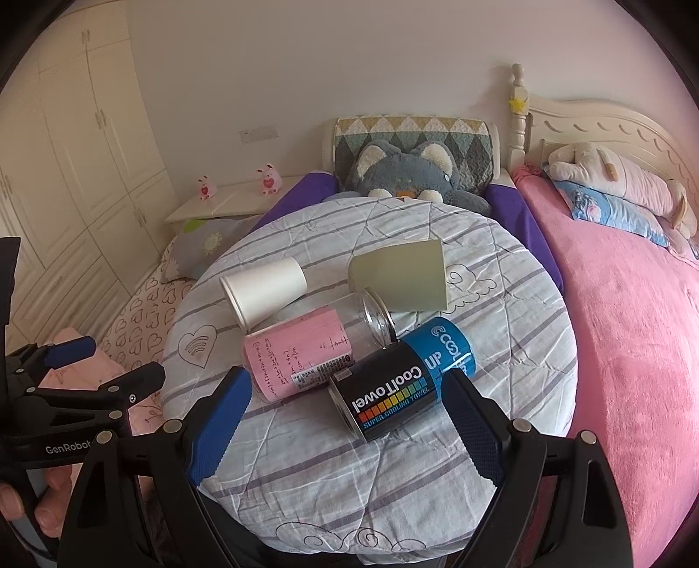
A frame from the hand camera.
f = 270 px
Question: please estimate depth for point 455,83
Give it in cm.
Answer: 81.3 cm

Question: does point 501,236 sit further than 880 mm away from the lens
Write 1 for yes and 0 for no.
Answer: 0

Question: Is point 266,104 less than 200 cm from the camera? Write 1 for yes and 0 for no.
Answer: 1

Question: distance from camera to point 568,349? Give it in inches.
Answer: 8.9 in

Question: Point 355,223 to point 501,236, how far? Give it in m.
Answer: 0.253 m

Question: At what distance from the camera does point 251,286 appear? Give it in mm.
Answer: 287 mm

